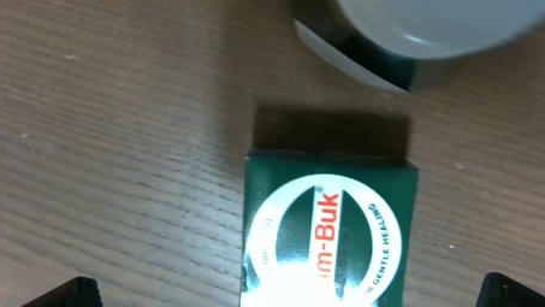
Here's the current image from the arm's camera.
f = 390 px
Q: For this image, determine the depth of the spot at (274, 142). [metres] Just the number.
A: 0.163
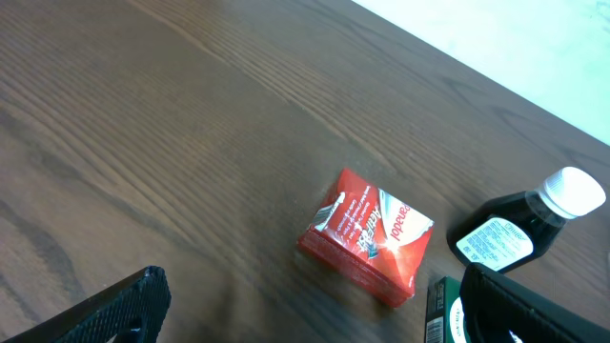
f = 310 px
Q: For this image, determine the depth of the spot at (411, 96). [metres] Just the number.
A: 0.417
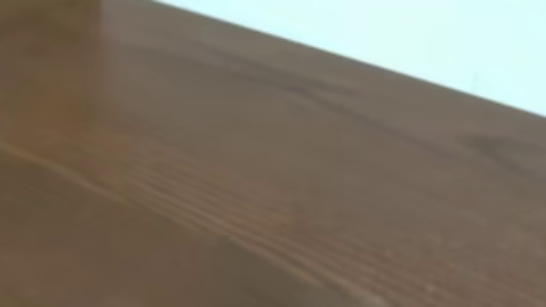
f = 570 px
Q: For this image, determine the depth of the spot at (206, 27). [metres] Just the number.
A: 0.698
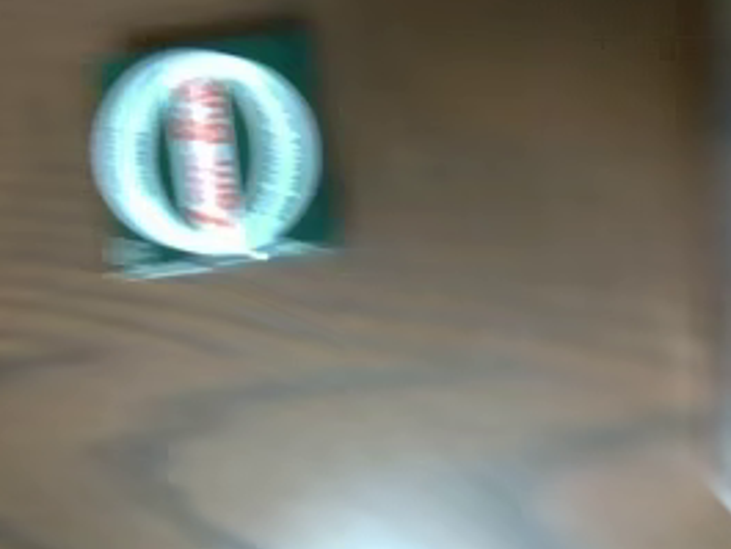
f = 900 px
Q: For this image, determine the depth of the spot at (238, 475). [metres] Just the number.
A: 0.275
